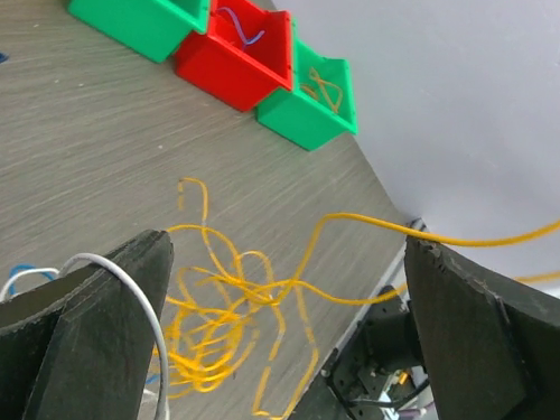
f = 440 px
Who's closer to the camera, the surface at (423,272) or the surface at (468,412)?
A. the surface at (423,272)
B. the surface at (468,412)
B. the surface at (468,412)
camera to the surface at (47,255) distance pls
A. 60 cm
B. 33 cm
B. 33 cm
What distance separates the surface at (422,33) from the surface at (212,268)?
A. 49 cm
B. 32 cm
A. 49 cm
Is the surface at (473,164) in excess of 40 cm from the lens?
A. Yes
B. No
A. Yes
